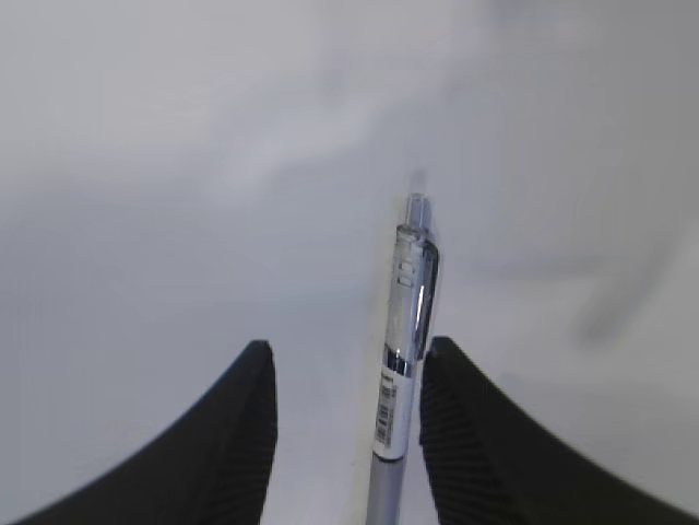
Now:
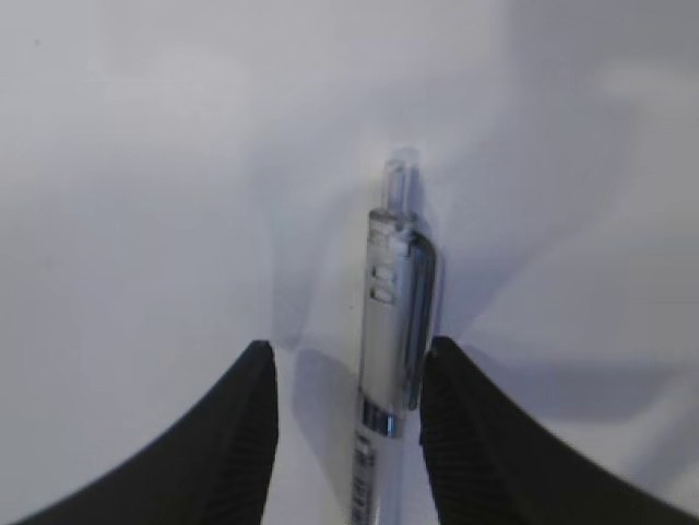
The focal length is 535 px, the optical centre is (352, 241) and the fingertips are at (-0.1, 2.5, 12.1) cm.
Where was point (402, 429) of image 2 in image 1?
[412, 372]
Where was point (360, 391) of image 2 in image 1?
[386, 345]
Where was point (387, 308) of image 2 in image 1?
[407, 290]
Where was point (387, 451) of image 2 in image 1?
[403, 385]
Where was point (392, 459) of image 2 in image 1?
[406, 392]
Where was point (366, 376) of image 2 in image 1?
[390, 335]
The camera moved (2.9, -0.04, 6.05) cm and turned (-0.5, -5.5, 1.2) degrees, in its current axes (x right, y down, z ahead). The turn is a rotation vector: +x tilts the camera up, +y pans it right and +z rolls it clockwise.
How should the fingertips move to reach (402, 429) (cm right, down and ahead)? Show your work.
In image 1: (412, 372)
Lens distortion: small
Corrected for the turn = (412, 372) rotated by (0.5, 5.5, -1.2) degrees = (467, 367)
Parallax in x = 467 - 402 = 65 px
Pixels from centre = 467 - 352 = 115 px
Depth = (focal length · move right - pixels from centre · move ahead) / parallax = (535 · 2.9 - 115 · 6.05) / 65 = (1551.5 - 695.75) / 65 = 855.75 / 65 = 13.2 cm
Right of the camera = (x - centre x) · depth / focal length = (402 - 352) · 13.2 / 535 = 1.2 cm
Down from the camera = (y - centre y) · depth / focal length = (429 - 241) · 13.2 / 535 = 4.6 cm
From the fingertips = (right, down, depth) - fingertips = (1.2, 4.6, 13.2) - (-0.1, 2.5, 12.1) = (1.3, 2.1, 1.1) cm
Is that point where the fingertips would close? no
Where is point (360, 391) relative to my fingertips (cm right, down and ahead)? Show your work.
In image 1: (386, 345)
Lens distortion: small
Corrected for the turn = (386, 345) rotated by (0.5, 5.5, -1.2) degrees = (440, 340)
Parallax in x = 440 - 360 = 80 px
Pixels from centre = 440 - 352 = 88 px
Depth = (focal length · move right - pixels from centre · move ahead) / parallax = (535 · 2.9 - 88 · 6.05) / 80 = (1551.5 - 532.4) / 80 = 1019.1 / 80 = 12.7 cm
Right of the camera = (x - centre x) · depth / focal length = (360 - 352) · 12.7 / 535 = 0.2 cm
Down from the camera = (y - centre y) · depth / focal length = (391 - 241) · 12.7 / 535 = 3.6 cm
From the fingertips = (right, down, depth) - fingertips = (0.2, 3.6, 12.7) - (-0.1, 2.5, 12.1) = (0.3, 1.1, 0.6) cm
Is that point where the fingertips would close? maybe
